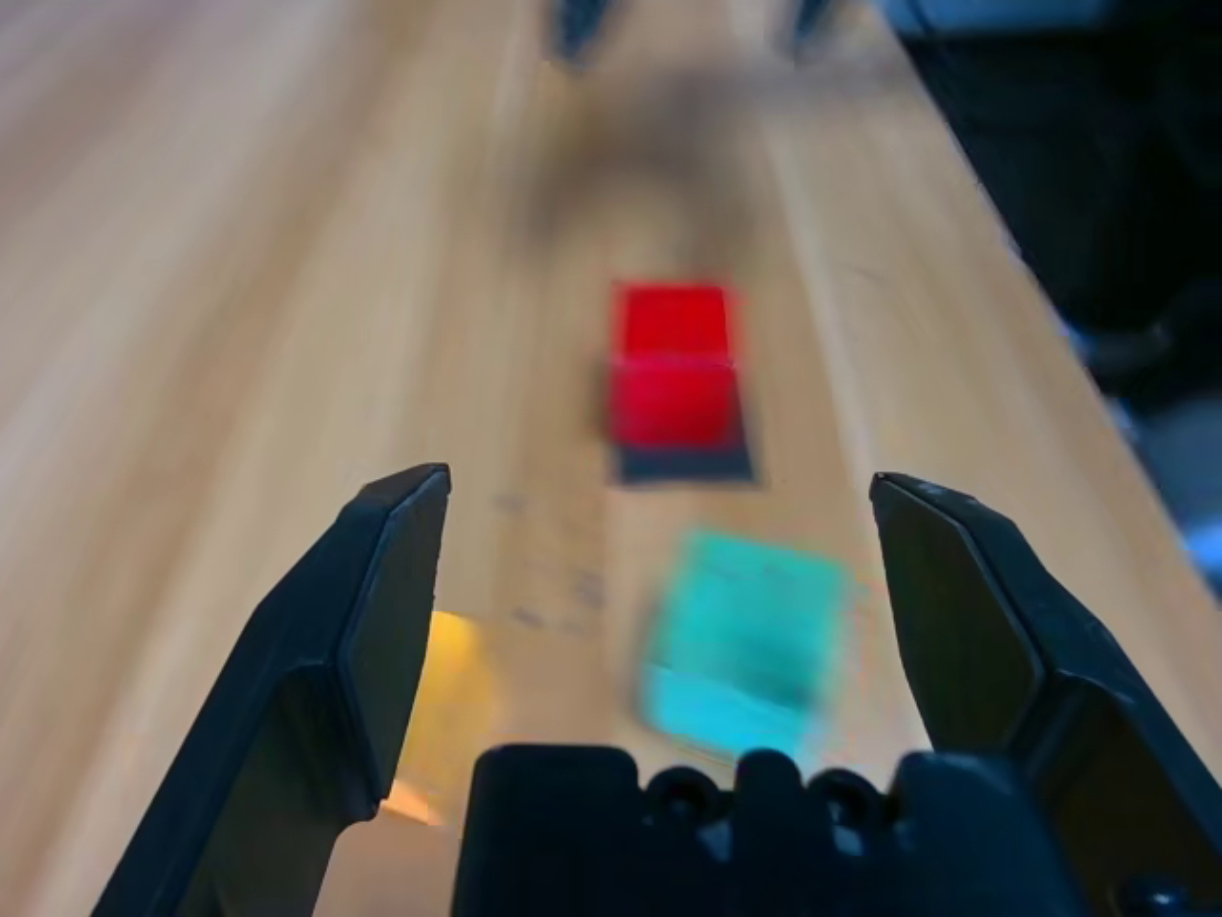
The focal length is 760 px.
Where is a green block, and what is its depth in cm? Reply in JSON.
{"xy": [745, 644], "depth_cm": 17.8}
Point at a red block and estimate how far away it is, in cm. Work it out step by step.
Location: (673, 367)
Opposite edges: (675, 285), (675, 447)
Size in the image = 447 - 285 = 162 px
True size ~ 5.7 cm
Depth = focal length * true size / size in the image = 760 * 5.7 / 162 = 26.7 cm
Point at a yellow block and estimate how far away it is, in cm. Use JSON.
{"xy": [455, 698], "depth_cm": 18.5}
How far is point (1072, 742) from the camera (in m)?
0.08
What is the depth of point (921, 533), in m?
0.11
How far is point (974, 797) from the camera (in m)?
0.06
